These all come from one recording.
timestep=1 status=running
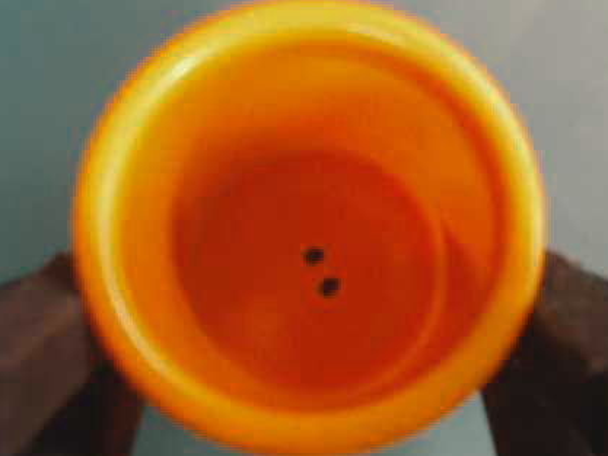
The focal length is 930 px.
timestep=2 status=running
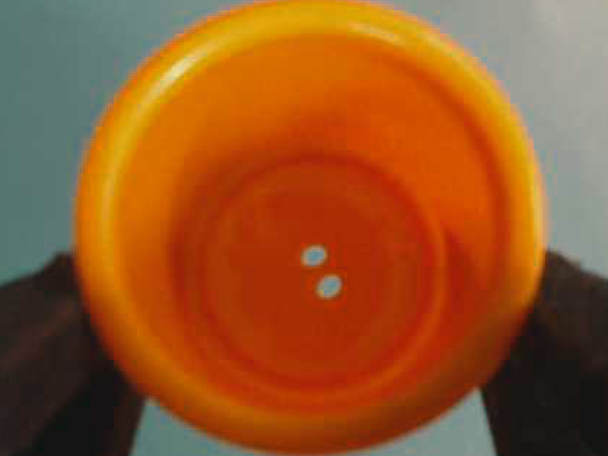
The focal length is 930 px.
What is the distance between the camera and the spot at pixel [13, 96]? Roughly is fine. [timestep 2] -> About 309 mm.
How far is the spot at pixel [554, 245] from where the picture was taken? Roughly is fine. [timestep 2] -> About 308 mm.
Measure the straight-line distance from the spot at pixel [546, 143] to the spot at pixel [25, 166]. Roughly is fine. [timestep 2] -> About 174 mm.
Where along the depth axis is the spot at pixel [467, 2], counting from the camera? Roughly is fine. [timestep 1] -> About 191 mm.
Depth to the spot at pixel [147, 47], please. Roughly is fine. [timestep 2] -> About 314 mm.
